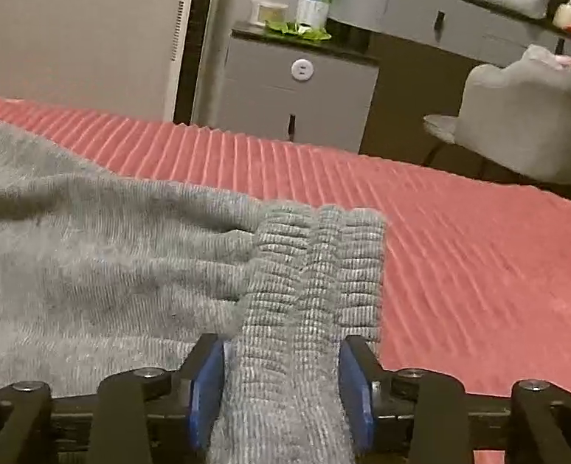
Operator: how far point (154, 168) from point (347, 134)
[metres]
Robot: Just about 1.178 metres.
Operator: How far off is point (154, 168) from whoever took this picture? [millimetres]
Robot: I'd say 427 millimetres.
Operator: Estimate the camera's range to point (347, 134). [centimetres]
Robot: 154.9 centimetres or so.
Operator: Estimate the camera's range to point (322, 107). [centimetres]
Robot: It's about 151.3 centimetres away.
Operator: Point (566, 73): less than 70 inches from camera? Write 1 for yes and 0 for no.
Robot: 1
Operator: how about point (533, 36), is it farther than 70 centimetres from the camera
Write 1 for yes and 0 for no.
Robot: 1
